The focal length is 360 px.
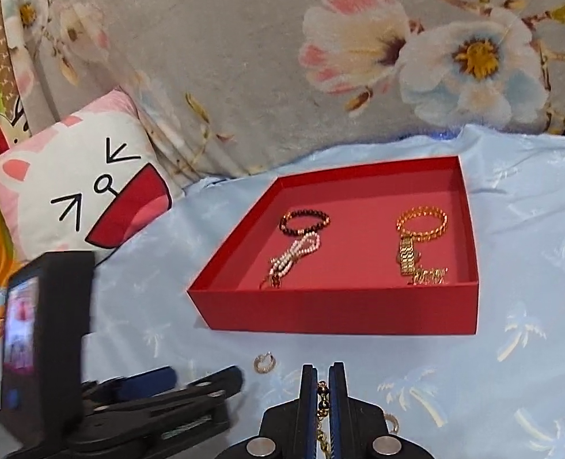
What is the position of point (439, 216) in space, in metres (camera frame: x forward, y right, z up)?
(0.366, 0.172, 0.019)

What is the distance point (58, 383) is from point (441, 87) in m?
0.552

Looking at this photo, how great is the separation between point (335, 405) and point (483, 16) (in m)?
0.505

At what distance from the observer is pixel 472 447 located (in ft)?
0.497

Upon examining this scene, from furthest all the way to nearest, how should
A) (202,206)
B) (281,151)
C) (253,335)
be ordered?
(281,151) → (202,206) → (253,335)

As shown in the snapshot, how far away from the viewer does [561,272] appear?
239 mm

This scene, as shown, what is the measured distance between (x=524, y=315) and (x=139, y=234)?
0.593 meters

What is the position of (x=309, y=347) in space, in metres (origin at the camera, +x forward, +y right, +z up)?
(0.269, 0.021, -0.093)

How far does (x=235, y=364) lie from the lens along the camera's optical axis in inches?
10.91

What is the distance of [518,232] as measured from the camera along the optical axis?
0.299 meters

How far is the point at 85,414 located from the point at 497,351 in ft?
0.823

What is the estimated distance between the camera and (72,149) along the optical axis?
58.7 centimetres

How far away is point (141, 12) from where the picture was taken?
520 mm

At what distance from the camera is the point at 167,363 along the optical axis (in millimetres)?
304

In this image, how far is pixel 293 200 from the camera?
1.633 ft

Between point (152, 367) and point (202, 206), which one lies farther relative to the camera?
point (202, 206)

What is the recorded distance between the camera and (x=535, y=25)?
0.336 metres

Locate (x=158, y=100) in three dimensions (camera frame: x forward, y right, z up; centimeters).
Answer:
(65.5, -25.0, 26.4)

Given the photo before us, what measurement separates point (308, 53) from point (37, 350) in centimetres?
52.0

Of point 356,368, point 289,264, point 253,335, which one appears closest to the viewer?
point 356,368

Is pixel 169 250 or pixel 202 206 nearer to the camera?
pixel 169 250

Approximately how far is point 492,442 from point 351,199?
0.355 metres

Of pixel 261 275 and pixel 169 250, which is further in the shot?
pixel 169 250
